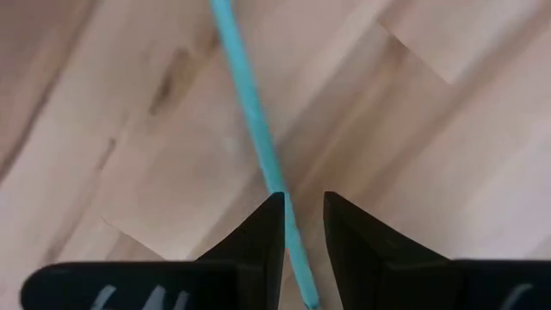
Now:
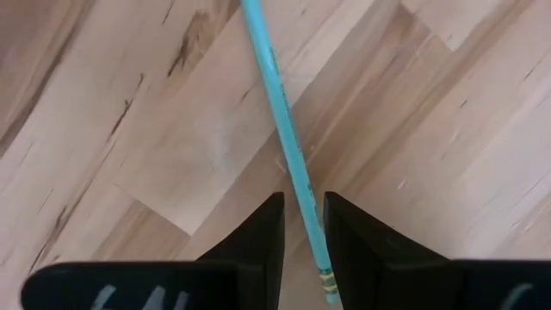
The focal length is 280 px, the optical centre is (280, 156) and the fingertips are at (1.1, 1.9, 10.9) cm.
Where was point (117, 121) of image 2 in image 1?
[103, 159]
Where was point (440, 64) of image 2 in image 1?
[437, 96]
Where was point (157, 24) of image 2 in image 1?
[140, 59]
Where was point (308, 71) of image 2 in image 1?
[293, 106]
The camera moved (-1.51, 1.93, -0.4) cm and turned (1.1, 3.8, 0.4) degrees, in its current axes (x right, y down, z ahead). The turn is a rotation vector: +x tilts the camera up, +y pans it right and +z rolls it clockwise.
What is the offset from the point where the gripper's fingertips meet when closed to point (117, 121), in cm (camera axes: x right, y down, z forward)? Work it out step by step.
Match in image 1: (103, 159)
Lens distortion: small
Corrected for the turn = (103, 159) rotated by (-1.1, -3.8, -0.4) degrees = (76, 166)
Shift in y = 166 - 121 = 45 px
Pixels from centre = 166 - 156 = 10 px
Depth = (focal length * move down - pixels from centre * move ahead) / shift = (280 * 1.93 - 10 * (-0.4)) / 45 = (540.4 - (-4)) / 45 = 544.4 / 45 = 12.1 cm
Right of the camera = (x - centre x) * depth / focal length = (117 - 280) * 12.1 / 280 = -7.0 cm
Down from the camera = (y - centre y) * depth / focal length = (121 - 156) * 12.1 / 280 = -1.5 cm
From the fingertips = (right, down, depth) - fingertips = (-7.0, -1.5, 12.1) - (1.1, 1.9, 10.9) = (-8.1, -3.4, 1.2) cm
Between the fingers? no
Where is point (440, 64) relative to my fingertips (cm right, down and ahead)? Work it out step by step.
Match in image 1: (437, 96)
Lens distortion: small
Corrected for the turn = (437, 96) rotated by (-1.1, -3.8, -0.4) degrees = (413, 103)
Shift in y = 103 - 64 = 39 px
Pixels from centre = 103 - 156 = -53 px
Depth = (focal length * move down - pixels from centre * move ahead) / shift = (280 * 1.93 - (-53) * (-0.4)) / 39 = (540.4 - 21.2) / 39 = 519.2 / 39 = 13.3 cm
Right of the camera = (x - centre x) * depth / focal length = (440 - 280) * 13.3 / 280 = 7.6 cm
Down from the camera = (y - centre y) * depth / focal length = (64 - 156) * 13.3 / 280 = -4.4 cm
From the fingertips = (right, down, depth) - fingertips = (7.6, -4.4, 13.3) - (1.1, 1.9, 10.9) = (6.5, -6.3, 2.4) cm
Between the fingers? no
